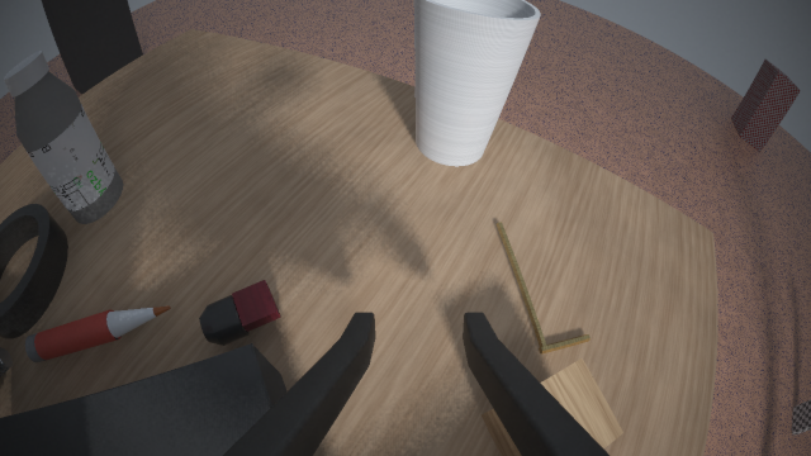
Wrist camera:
Question: What is the two-direction offset between the gripper axis and the block @ (575,399) in centimetres?
Answer: Translate 5.9 cm right and 2.0 cm down.

Question: What is the two-direction offset between the gripper axis and the roll of tape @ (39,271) in centimetres?
Answer: Translate 22.8 cm left and 1.1 cm up.

Question: What is the two-direction offset between the gripper axis and the marker in centimetres?
Answer: Translate 16.7 cm left and 1.3 cm down.

Question: What is the two-direction offset between the gripper axis and the bottle in centimetres?
Answer: Translate 21.1 cm left and 8.6 cm up.

Question: What is the two-direction offset between the gripper axis and the cup in centimetres?
Answer: Translate 2.4 cm right and 10.7 cm up.

Question: What is the two-direction offset between the gripper axis and the spot at (134,98) in centimetres?
Answer: Translate 29.5 cm left and 13.4 cm up.

Question: Forward distance along the gripper's axis, fingertips to the plug in centimetres?
Answer: I'd say 0.9 cm.

Question: To get the tool pointing straight at the spot at (240,184), which way do I go and by how much in centimetres?
Answer: 11.6 cm left and 4.5 cm up in the gripper's frame.

